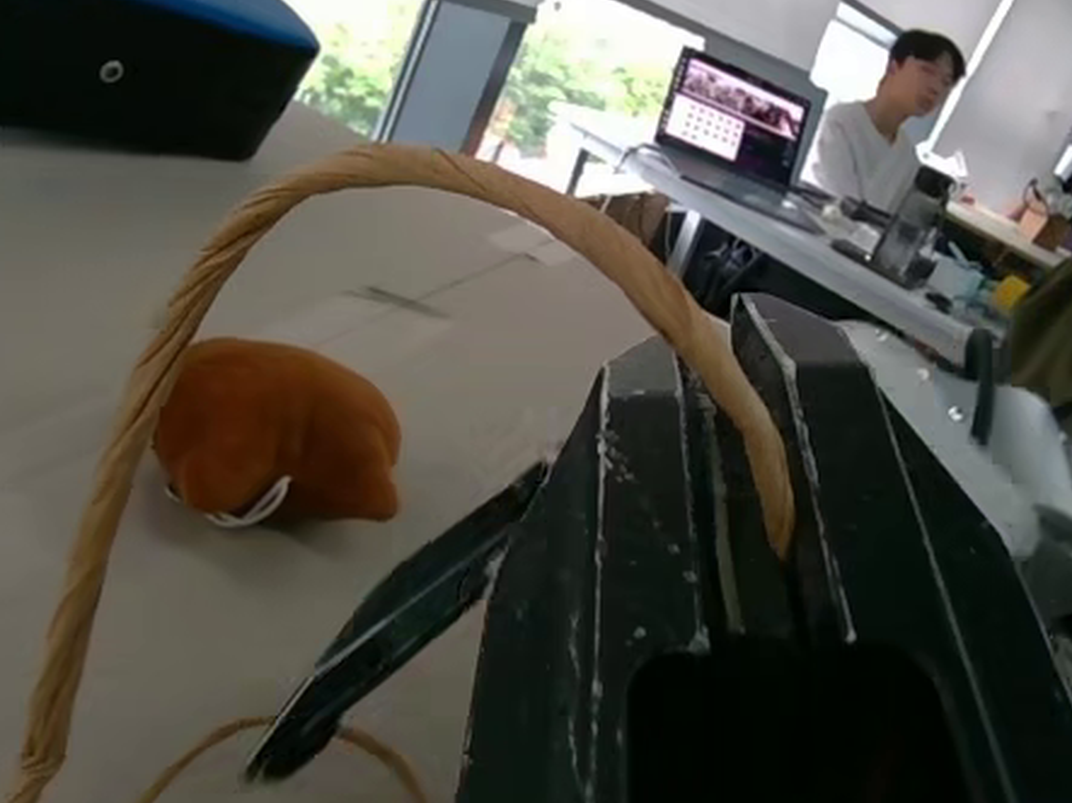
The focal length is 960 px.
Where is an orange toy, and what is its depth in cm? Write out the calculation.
Position in the image: (272, 429)
Edge pixels: (277, 344), (277, 513)
Apparent size = 513 - 344 = 169 px
True size ≈ 6.0 cm
Depth = focal length · true size / apparent size = 960 · 6.0 / 169 = 34.1 cm
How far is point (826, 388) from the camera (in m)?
0.074
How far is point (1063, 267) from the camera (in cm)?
101.0
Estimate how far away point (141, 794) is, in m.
0.226
